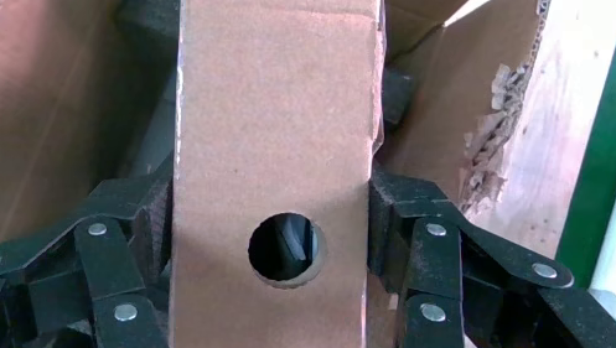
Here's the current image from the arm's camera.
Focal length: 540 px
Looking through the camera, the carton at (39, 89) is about 362 millimeters away.
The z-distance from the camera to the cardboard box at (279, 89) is 135 millimeters.
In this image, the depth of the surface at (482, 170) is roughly 321 millimeters.
